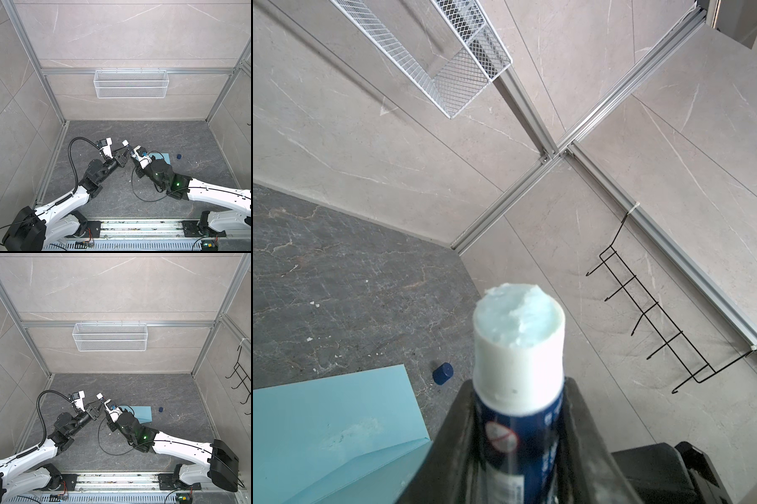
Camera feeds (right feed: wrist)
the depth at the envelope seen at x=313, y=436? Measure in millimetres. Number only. 312
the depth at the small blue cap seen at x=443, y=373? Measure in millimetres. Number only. 486
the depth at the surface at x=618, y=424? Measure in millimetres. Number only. 667
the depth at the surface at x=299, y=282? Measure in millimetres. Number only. 409
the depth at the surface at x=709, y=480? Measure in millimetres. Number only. 139
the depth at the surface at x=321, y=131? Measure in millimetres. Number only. 482
